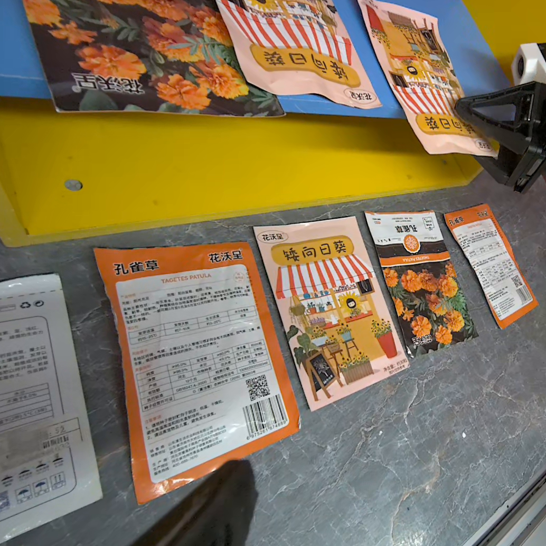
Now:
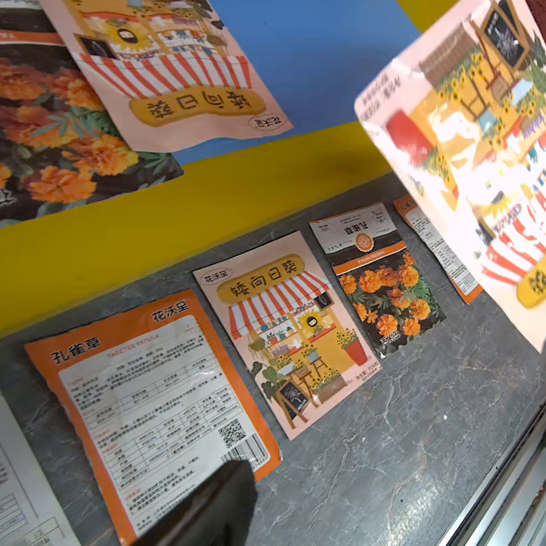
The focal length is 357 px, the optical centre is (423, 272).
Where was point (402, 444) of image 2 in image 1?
[417, 449]
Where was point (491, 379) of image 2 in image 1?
[514, 410]
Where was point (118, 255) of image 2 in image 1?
[193, 193]
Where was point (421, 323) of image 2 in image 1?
[453, 334]
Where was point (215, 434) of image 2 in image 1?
[242, 383]
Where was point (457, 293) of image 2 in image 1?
[492, 316]
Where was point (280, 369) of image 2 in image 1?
[314, 339]
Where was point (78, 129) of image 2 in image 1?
[206, 53]
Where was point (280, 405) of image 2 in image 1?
[307, 373]
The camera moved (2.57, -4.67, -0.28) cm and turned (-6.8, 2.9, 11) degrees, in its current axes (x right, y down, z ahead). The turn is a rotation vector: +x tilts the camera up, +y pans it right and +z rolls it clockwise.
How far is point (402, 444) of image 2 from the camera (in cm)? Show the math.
Same point in image 1: (417, 449)
Lens distortion: small, but non-square pixels can throw off triangulation
Estimated depth ≈ 37.2 cm
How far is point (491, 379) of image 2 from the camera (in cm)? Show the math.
Same point in image 1: (514, 410)
Lens distortion: small, but non-square pixels can throw off triangulation
Estimated depth ≈ 46.7 cm
